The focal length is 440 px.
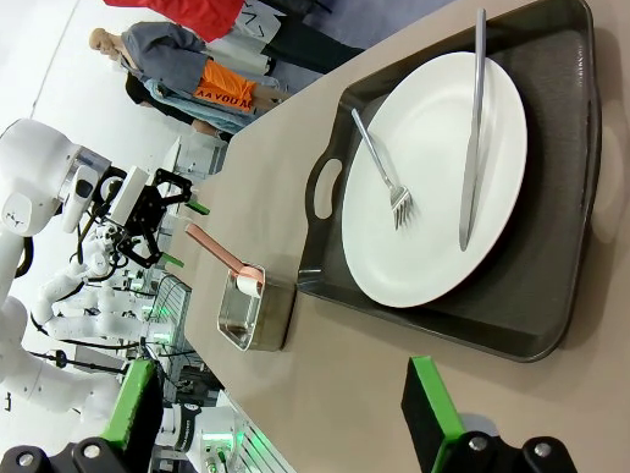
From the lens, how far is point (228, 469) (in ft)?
3.27

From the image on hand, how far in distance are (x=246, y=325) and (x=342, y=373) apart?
30.9 cm

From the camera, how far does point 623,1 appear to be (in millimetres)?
261

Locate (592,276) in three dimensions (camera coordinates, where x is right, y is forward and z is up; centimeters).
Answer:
(19.0, 26.1, -2.6)

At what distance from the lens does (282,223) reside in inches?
29.81

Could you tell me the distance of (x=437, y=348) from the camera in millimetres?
374

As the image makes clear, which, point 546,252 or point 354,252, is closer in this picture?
point 546,252

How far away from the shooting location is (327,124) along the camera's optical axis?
69.2cm

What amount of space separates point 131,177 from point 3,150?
0.22 metres

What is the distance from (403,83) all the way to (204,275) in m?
0.82

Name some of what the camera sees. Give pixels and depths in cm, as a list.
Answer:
- plate [437,182]: 41.3 cm

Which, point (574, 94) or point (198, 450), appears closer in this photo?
point (574, 94)

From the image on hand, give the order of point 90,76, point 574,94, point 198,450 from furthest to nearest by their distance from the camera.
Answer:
point 90,76, point 198,450, point 574,94

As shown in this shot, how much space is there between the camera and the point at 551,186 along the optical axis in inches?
11.95

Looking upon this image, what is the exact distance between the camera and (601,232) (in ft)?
0.86

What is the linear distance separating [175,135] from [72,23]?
179.0 cm

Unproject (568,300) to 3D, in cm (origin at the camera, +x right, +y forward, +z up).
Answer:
(16.7, 25.6, -4.0)

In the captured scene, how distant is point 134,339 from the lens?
2060 mm
